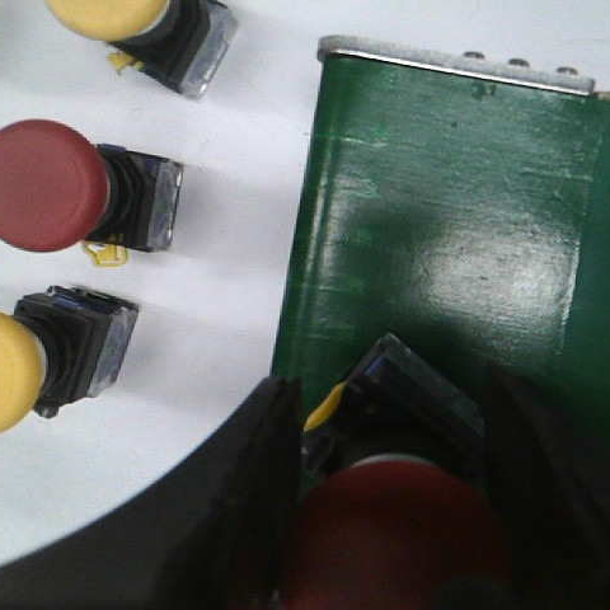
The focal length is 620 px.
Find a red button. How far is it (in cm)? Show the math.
Position in the image: (43, 172)
Endpoints: (45, 121), (45, 250)
Span in the image = 250 - 121 = 129 px
Physical span: about 3.7 cm
Depth = focal length * physical span / span in the image = 620 * 3.7 / 129 = 17.8 cm
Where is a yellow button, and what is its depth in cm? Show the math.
Position in the image: (13, 362)
Endpoints: (13, 319), (13, 425)
Span in the image = 425 - 319 = 106 px
Physical span: about 3.1 cm
Depth = focal length * physical span / span in the image = 620 * 3.1 / 106 = 18.1 cm
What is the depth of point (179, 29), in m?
0.21
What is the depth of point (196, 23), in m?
0.22
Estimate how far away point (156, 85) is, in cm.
25.1
